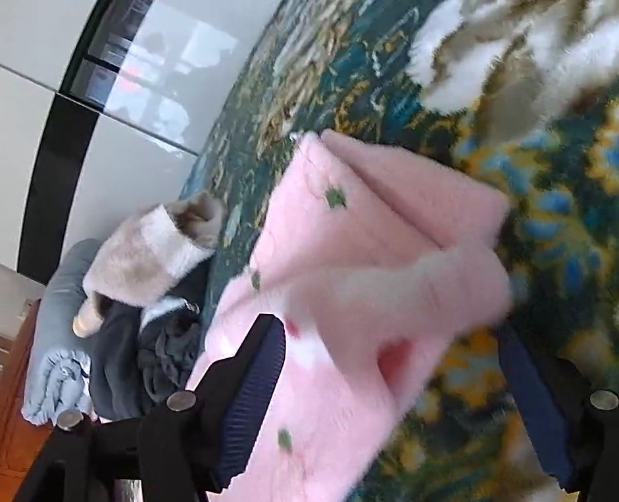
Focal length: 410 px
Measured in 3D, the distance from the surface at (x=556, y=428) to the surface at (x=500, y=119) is 113 millimeters.
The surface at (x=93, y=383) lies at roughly 574 millimeters from the camera.
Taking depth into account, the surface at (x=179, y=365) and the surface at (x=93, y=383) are 215 millimeters apart.
